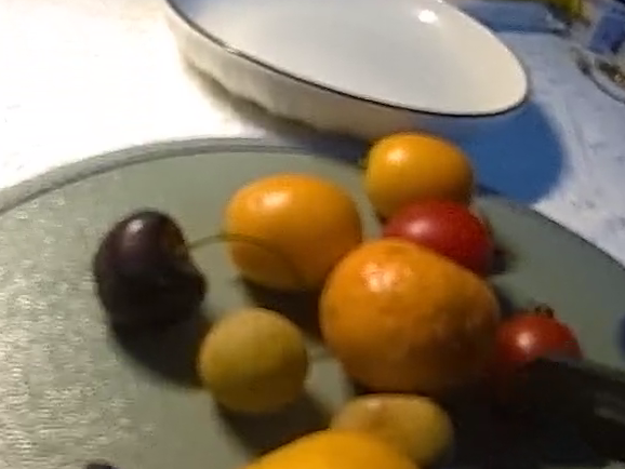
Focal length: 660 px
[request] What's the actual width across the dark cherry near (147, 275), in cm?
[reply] About 2.5 centimetres.
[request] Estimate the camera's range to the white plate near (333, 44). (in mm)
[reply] Estimated at 315 millimetres.
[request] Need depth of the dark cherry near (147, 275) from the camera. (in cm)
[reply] Around 15.7 centimetres.
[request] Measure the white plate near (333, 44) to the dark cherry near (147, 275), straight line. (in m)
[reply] 0.212 metres
